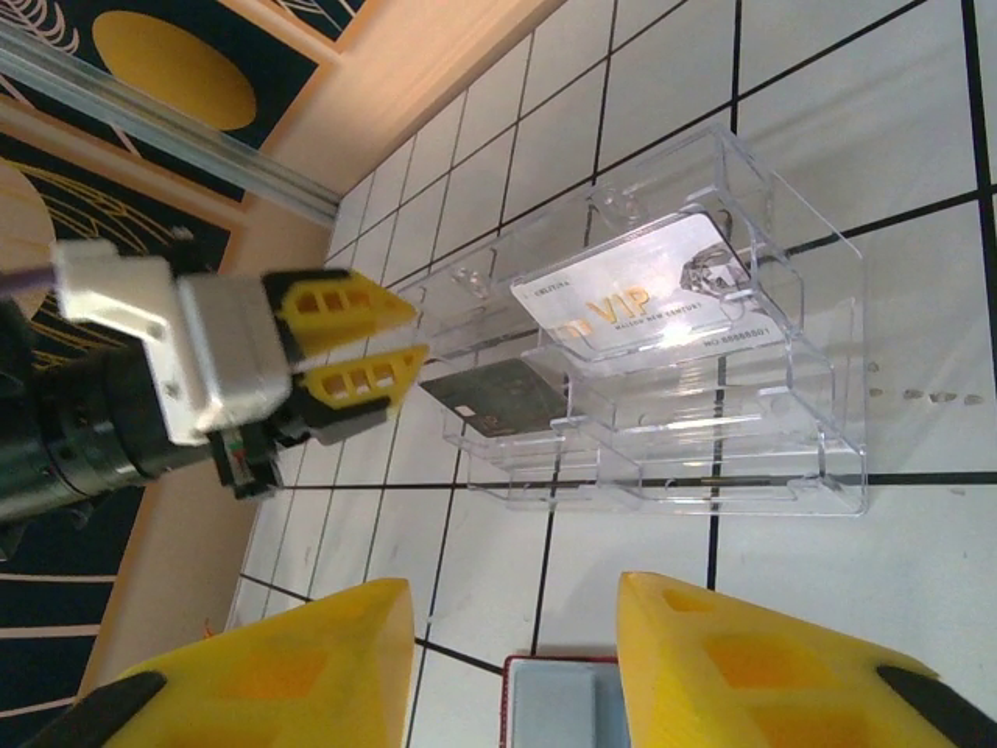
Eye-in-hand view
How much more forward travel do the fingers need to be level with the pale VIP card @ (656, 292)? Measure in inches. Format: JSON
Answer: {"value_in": 5.4}
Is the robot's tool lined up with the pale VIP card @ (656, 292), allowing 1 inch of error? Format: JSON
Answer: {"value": false}
